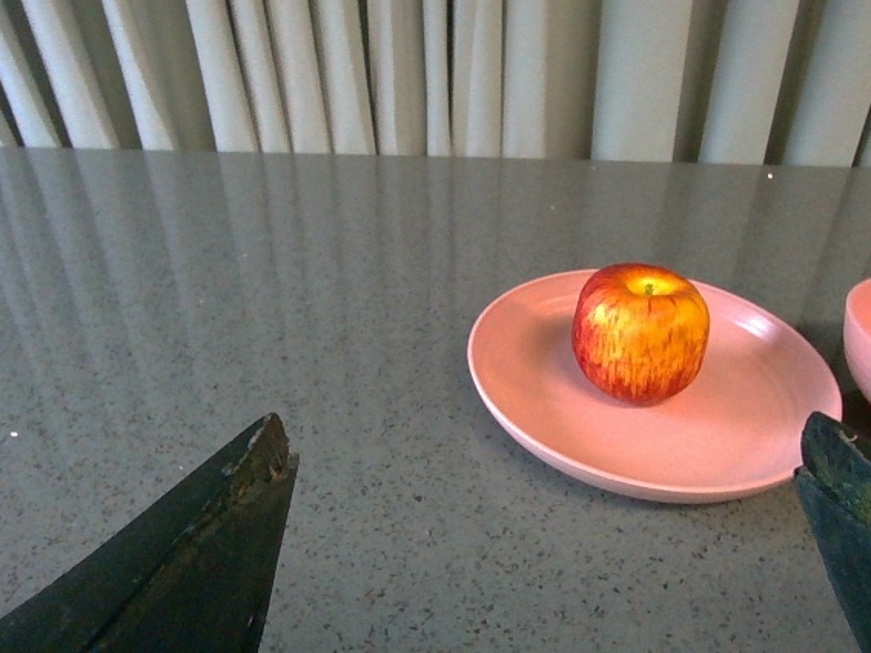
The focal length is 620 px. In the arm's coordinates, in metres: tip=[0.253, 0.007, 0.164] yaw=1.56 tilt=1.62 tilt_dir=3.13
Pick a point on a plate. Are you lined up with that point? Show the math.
Plate: pixel (741, 430)
Going straight down, the gripper lands: below the picture
Offset right in the picture ≈ 0.132 m
Offset up in the picture ≈ 0.166 m
Picture right, in the arm's axes = (cos(yaw), sin(yaw)) = (cos(1.56), sin(1.56)) = (0.011, 1.000)
Picture up, in the arm's axes = (-sin(yaw), cos(yaw)) = (-1.000, 0.011)
Move = offset right × picture right + offset up × picture up = 0.132 × (0.011, 1.000) + 0.166 × (-1.000, 0.011) = (-0.165, 0.134) m
New position = tip + move = (0.253, 0.007) + (-0.165, 0.134) = (0.088, 0.141) m
Distance to move = √((-0.165)² + 0.134²) = 0.213 m
Lined up (within 0.02 m)? 0.213 ≥ 0.02, so no
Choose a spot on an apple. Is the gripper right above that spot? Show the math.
Apple: pixel (641, 332)
Going straight down, the gripper lands: below the picture
Offset right in the picture ≈ 0.074 m
Offset up in the picture ≈ 0.177 m
Picture right, in the arm's axes = (cos(yaw), sin(yaw)) = (cos(1.56), sin(1.56)) = (0.011, 1.000)
Picture up, in the arm's axes = (-sin(yaw), cos(yaw)) = (-1.000, 0.011)
Move = offset right × picture right + offset up × picture up = 0.074 × (0.011, 1.000) + 0.177 × (-1.000, 0.011) = (-0.176, 0.076) m
New position = tip + move = (0.253, 0.007) + (-0.176, 0.076) = (0.077, 0.083) m
Distance to move = √((-0.176)² + 0.076²) = 0.192 m
Lined up (within 0.02 m)? 0.192 ≥ 0.02, so no
